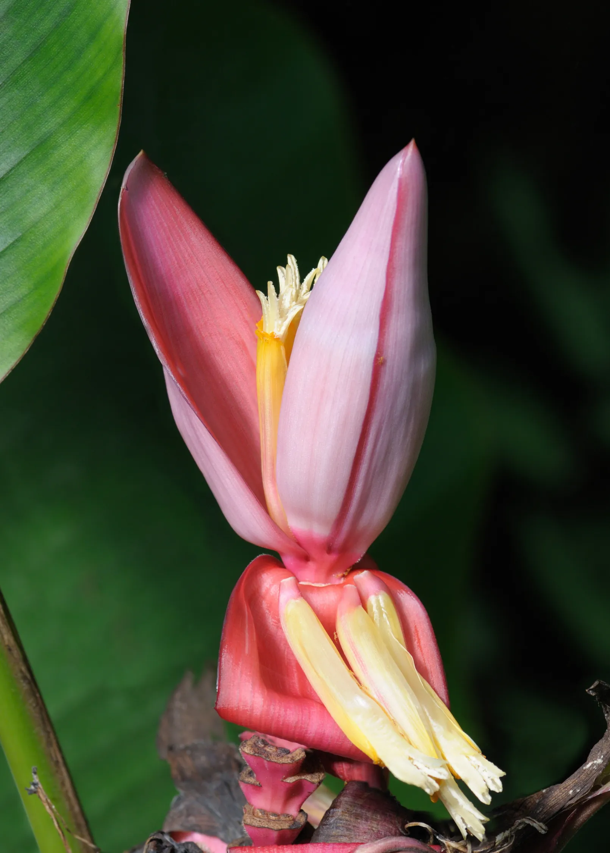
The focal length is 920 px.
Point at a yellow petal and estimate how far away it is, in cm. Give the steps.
Pixel: (349, 694)
Opposite edges: (279, 592), (429, 793)
Size in pixels = √((429 − 279)² + (793 − 592)²) = 251 px
True size ≈ 5.8 cm
Distance = focal length × true size / size in pixels = 920 × 5.8 / 251 = 21.3 cm
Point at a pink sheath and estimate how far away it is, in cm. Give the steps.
Pixel: (279, 673)
Opposite edges: (218, 670), (434, 639)
Size in pixels = √((434 − 218)² + (670 − 639)²) = 218 px
True size ≈ 5.3 cm
Distance = focal length × true size / size in pixels = 920 × 5.3 / 218 = 22.4 cm
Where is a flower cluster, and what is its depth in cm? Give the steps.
Pixel: (313, 475)
Opposite edges: (145, 158), (462, 828)
Size in pixels = √((462 − 145)² + (828 − 158)²) = 741 px
True size ≈ 18.4 cm
Distance = focal length × true size / size in pixels = 920 × 18.4 / 741 = 22.8 cm
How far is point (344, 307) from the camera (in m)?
0.215
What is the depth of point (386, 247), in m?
0.207
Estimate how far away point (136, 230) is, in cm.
24.1
